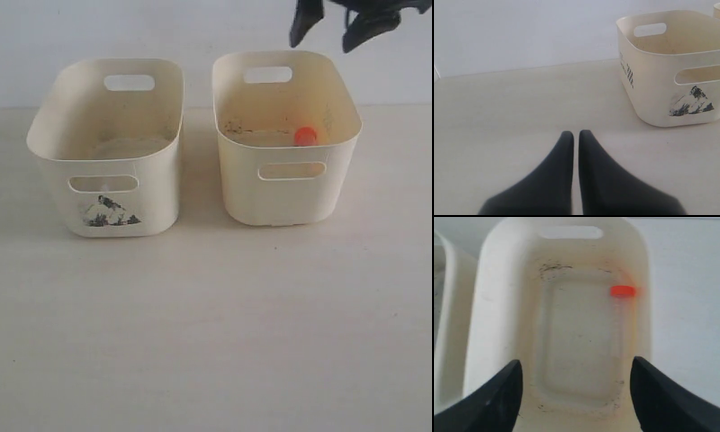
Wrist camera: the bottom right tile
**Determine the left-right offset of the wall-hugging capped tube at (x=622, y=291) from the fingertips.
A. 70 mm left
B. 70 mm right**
B. 70 mm right

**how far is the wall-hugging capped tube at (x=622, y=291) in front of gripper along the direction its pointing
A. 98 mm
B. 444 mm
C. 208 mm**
C. 208 mm

